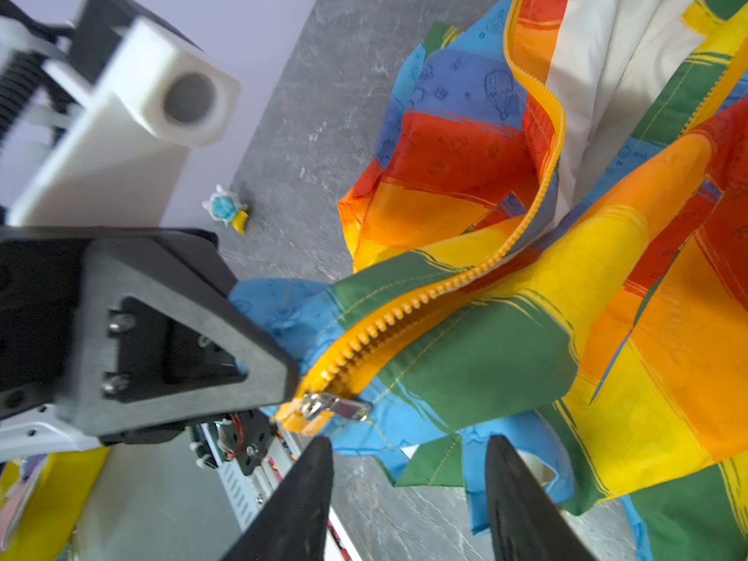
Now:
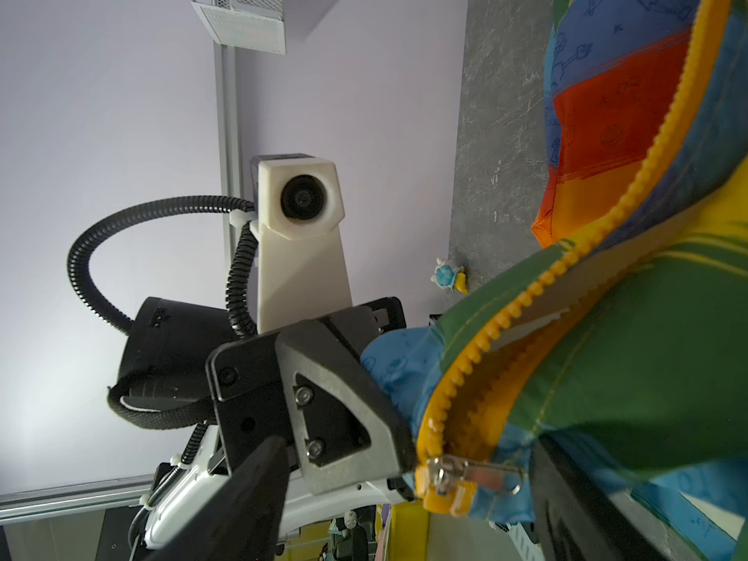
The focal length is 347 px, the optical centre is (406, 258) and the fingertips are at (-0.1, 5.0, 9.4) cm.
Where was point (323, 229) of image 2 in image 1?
[192, 140]
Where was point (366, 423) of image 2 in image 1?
[247, 362]
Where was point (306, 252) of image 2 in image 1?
[143, 148]
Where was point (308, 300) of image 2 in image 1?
[108, 203]
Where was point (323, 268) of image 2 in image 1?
[146, 172]
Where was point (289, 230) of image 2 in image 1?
[158, 125]
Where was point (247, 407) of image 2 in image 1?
[6, 325]
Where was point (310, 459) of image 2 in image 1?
[106, 395]
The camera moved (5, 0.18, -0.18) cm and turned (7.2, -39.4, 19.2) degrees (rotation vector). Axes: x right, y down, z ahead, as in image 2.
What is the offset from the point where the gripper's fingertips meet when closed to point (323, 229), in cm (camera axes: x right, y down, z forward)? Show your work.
Same point in image 1: (192, 140)
Lens distortion: small
Without the rotation = (192, 140) rotated by (-7.2, 39.4, -19.2) degrees = (437, 228)
Disparity in x = 437 - 323 = 114 px
Pixels from centre = 437 - 406 = 31 px
Depth = (focal length * move right - pixels from centre * move ahead) / disparity = (347 * 5 - 31 * (-0.18)) / 114 = (1735 - (-5.58)) / 114 = 1740.58 / 114 = 15.3 cm
Right of the camera = (x - centre x) * depth / focal length = (323 - 406) * 15.3 / 347 = -3.7 cm
Down from the camera = (y - centre y) * depth / focal length = (229 - 258) * 15.3 / 347 = -1.3 cm
From the fingertips = (right, down, depth) - fingertips = (-3.7, -1.3, 15.3) - (-0.1, 5.0, 9.4) = (-3.6, -6.3, 5.9) cm
Between the fingers? no
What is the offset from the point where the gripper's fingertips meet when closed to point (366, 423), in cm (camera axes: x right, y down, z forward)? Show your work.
Same point in image 1: (247, 362)
Lens distortion: small
Without the rotation = (247, 362) rotated by (-7.2, 39.4, -19.2) degrees = (544, 415)
Disparity in x = 544 - 366 = 178 px
Pixels from centre = 544 - 406 = 138 px
Depth = (focal length * move right - pixels from centre * move ahead) / disparity = (347 * 5 - 138 * (-0.18)) / 178 = (1735 - (-24.84)) / 178 = 1759.84 / 178 = 9.9 cm
Right of the camera ≈ -1.2 cm
Down from the camera ≈ 4.4 cm
From the fingertips = (right, down, depth) - fingertips = (-1.2, 4.4, 9.9) - (-0.1, 5.0, 9.4) = (-1.1, -0.6, 0.5) cm
Between the fingers? maybe
